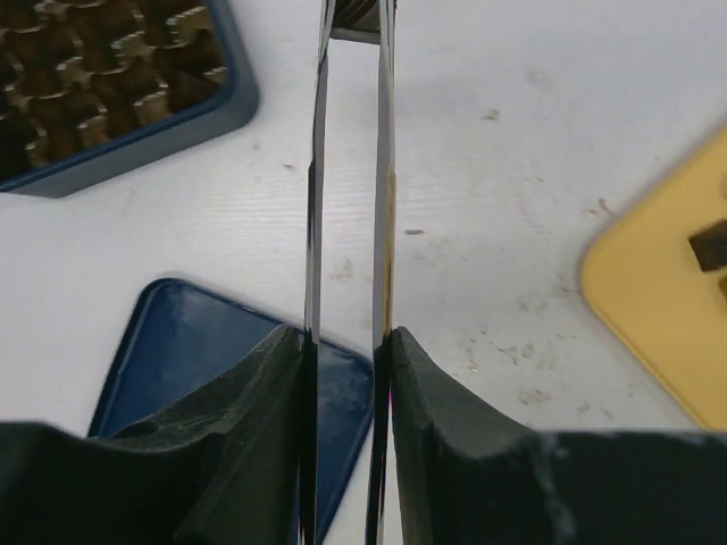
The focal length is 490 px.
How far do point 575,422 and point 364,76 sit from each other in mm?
277

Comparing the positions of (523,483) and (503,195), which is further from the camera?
(503,195)

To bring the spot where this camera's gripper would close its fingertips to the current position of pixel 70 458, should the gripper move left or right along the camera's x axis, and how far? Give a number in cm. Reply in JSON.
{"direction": "left", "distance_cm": 1.6}

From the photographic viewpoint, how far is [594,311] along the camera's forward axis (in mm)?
322

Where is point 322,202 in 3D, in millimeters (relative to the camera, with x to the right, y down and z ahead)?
(-28, -48, 339)

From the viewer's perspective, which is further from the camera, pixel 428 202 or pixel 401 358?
pixel 428 202

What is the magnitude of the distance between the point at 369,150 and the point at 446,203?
0.209 feet

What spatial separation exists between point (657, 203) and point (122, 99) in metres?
0.354

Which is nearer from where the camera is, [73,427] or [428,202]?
[428,202]

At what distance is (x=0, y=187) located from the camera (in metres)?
0.300

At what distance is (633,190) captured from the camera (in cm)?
32.4

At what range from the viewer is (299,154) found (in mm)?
340

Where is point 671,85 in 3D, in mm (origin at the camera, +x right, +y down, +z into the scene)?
(200, -121, 318)

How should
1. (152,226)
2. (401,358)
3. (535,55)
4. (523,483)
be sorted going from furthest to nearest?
1. (152,226)
2. (535,55)
3. (401,358)
4. (523,483)

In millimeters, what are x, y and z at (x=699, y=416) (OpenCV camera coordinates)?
(225, 96, 326)

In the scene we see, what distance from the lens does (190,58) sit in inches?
12.06

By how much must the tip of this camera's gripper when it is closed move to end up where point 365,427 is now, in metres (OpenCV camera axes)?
(0.007, 0.091, 0.197)

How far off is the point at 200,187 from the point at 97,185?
78 mm

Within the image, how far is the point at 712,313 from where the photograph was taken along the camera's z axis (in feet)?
1.056

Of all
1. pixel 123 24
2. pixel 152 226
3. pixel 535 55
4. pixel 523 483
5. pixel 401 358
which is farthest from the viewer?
pixel 152 226

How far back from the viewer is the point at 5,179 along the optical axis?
321mm

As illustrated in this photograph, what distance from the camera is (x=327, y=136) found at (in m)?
0.338

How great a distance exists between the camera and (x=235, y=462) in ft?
0.226

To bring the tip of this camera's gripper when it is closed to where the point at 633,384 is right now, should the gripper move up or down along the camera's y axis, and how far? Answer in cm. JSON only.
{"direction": "down", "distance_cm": 5.7}

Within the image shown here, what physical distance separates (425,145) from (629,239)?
0.487ft

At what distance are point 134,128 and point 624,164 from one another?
329 mm

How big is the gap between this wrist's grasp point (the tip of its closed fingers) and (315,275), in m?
0.197
